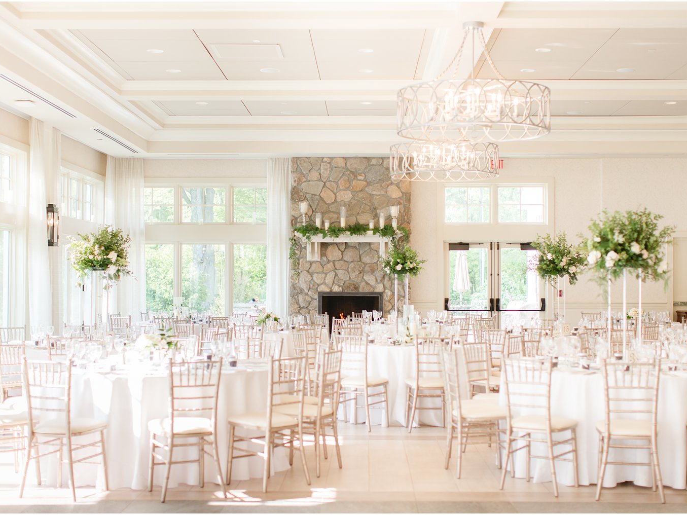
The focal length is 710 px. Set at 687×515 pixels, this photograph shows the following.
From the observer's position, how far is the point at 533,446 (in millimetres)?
5721

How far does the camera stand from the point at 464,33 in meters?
7.67

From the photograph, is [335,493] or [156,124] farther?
[156,124]

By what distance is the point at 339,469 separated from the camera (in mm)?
6001

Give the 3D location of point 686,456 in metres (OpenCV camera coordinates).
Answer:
(2.62, 1.52, 5.38)

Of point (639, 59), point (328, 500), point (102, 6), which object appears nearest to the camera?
point (328, 500)

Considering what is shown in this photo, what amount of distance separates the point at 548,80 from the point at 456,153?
3293 mm

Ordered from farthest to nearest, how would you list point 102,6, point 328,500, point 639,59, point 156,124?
point 156,124
point 639,59
point 102,6
point 328,500

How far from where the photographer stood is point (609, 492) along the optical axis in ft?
17.5

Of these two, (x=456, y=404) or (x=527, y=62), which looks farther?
(x=527, y=62)

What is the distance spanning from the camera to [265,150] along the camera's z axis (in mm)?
13561

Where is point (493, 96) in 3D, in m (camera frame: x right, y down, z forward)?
(1.22, -1.31, 5.74)

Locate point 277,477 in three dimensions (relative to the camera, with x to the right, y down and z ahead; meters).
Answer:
(-0.54, 1.79, 5.78)

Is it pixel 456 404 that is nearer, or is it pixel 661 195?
pixel 456 404

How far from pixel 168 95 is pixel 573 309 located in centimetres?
886

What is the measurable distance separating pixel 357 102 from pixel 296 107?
1164 mm

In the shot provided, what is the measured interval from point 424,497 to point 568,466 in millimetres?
1204

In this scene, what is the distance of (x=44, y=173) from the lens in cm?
1096

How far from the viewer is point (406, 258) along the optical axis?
12.0 metres

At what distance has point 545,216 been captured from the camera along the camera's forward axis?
1438 cm

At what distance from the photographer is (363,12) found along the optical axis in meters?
7.15

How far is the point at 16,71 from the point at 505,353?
647cm

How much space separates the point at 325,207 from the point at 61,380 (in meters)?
8.77
